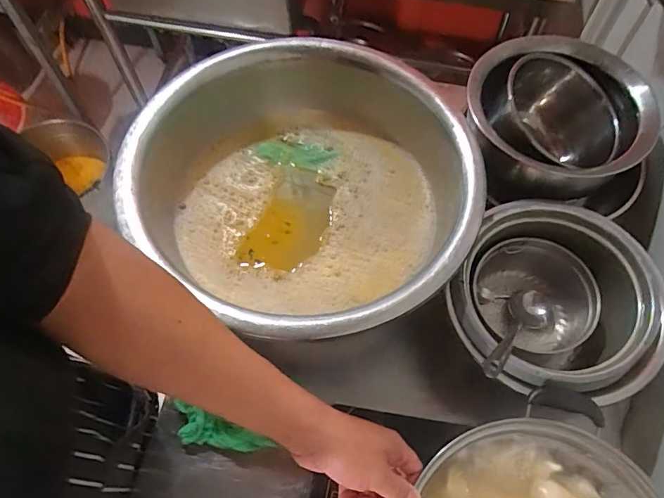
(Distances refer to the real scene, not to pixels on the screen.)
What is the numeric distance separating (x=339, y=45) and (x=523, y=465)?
56.3 cm

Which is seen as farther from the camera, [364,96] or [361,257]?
[364,96]

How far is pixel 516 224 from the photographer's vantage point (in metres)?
0.617

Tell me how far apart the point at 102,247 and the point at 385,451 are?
0.934 ft

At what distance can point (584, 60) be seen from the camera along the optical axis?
72.5 cm

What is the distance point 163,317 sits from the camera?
0.363m

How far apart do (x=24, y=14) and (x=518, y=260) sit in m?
1.256

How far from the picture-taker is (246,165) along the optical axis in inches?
27.06

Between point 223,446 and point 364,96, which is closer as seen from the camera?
point 223,446

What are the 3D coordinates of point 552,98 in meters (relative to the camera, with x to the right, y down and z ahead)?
(0.340, -0.231, 0.732)

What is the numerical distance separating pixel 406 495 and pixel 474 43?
1342 millimetres

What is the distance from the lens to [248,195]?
2.191ft

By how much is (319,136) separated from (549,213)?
1.121 ft

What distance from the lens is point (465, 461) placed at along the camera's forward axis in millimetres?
459

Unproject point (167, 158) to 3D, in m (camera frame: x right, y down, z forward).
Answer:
(-0.222, -0.122, 0.672)

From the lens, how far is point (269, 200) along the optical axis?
66.8 cm

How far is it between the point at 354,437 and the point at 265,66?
20.56 inches

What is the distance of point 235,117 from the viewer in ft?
2.333

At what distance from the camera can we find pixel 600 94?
0.662 meters

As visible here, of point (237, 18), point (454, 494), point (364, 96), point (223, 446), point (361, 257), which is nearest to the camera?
point (454, 494)

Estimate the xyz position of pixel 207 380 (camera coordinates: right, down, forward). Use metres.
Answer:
(-0.098, 0.105, 0.376)

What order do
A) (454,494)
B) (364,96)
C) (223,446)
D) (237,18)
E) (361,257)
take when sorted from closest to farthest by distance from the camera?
(454,494), (223,446), (361,257), (364,96), (237,18)

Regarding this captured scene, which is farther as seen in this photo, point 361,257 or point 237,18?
point 237,18
